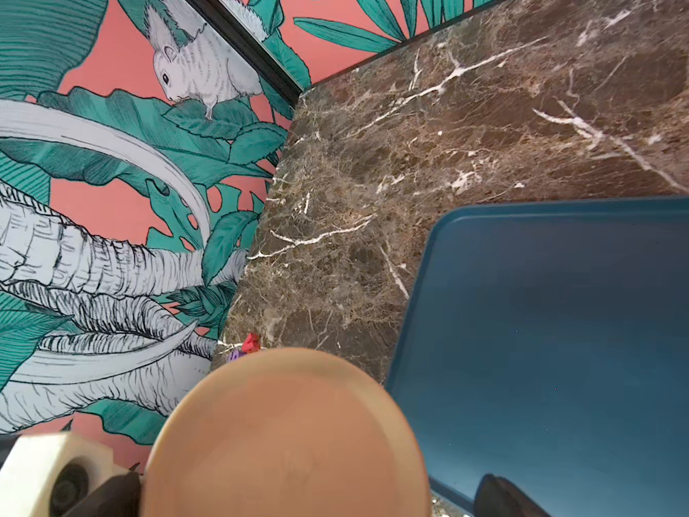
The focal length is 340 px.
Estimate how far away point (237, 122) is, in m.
0.70
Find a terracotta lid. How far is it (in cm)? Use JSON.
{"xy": [286, 497], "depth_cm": 9.4}
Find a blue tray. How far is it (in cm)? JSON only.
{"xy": [597, 369], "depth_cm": 26.8}
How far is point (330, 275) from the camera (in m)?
0.50
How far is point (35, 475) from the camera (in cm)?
10.6
